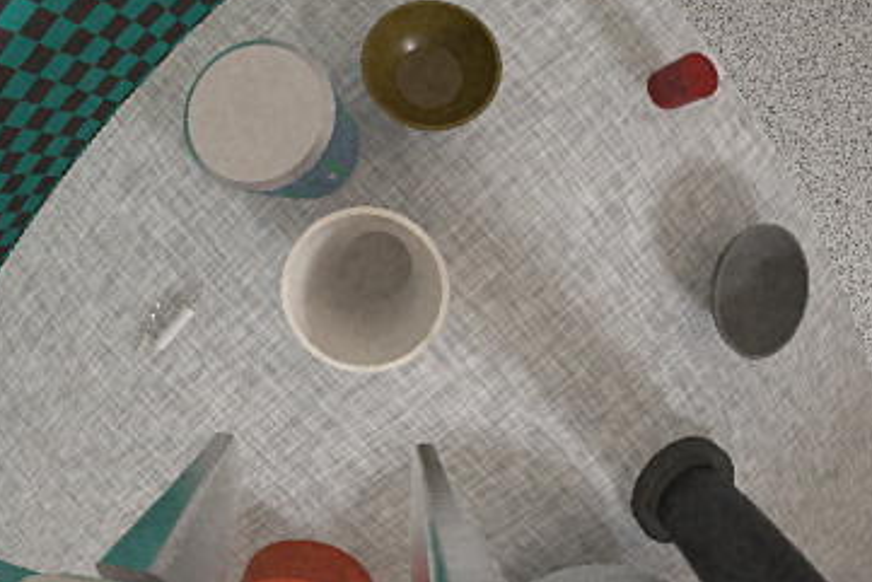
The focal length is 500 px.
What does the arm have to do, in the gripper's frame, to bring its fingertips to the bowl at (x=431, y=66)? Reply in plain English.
0.043m to the right, 0.073m up and 0.247m forward in the gripper frame.
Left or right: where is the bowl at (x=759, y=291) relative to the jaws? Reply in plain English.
Looks like right.
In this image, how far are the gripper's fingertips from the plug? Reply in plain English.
Looks like 0.244m.
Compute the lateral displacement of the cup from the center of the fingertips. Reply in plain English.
It comes to 0.003m to the right.
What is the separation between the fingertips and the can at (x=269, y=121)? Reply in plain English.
Roughly 0.136m.
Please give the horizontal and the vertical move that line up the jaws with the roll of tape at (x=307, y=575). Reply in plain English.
0.035m to the left and 0.235m down should do it.
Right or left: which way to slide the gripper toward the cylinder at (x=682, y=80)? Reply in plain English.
Right, no doubt.
